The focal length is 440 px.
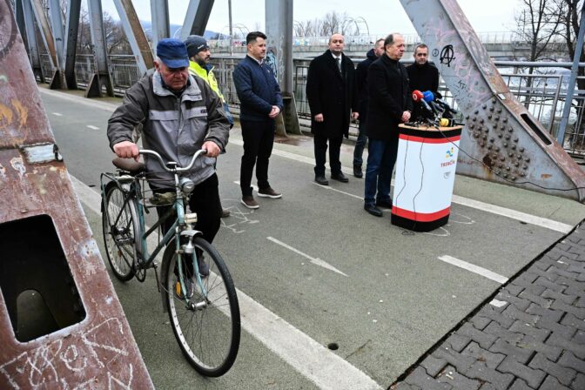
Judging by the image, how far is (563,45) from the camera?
2170cm

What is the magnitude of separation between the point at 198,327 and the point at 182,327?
0.10m

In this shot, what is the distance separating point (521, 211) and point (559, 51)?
20918mm

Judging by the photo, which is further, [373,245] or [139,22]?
[139,22]

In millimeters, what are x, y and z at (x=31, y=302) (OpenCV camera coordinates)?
(-1521, 627, 2584)

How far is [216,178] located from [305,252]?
1379mm

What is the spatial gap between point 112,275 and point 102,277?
172 cm

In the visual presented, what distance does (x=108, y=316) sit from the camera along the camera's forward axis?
213cm

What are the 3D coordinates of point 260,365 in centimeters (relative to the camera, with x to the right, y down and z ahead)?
(-19, 103, 269)

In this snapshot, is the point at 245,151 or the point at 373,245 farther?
the point at 245,151

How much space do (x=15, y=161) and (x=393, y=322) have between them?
8.29ft

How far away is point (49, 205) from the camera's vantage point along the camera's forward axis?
2217 mm

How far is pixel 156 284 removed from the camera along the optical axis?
3.65 m

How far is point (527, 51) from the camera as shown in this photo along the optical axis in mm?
26328

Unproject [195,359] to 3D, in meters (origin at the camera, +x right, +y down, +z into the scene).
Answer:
(-0.58, 0.98, 2.65)

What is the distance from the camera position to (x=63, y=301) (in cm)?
238

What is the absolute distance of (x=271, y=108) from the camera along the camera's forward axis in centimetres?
521

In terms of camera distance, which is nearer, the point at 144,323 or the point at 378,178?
the point at 144,323

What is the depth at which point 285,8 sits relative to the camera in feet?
30.6

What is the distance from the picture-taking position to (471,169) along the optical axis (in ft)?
22.2

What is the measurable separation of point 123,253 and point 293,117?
7.13 m

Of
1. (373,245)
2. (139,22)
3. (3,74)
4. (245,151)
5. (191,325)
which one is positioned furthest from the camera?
(139,22)

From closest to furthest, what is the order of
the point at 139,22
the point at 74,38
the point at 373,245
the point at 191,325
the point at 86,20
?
1. the point at 191,325
2. the point at 373,245
3. the point at 139,22
4. the point at 74,38
5. the point at 86,20
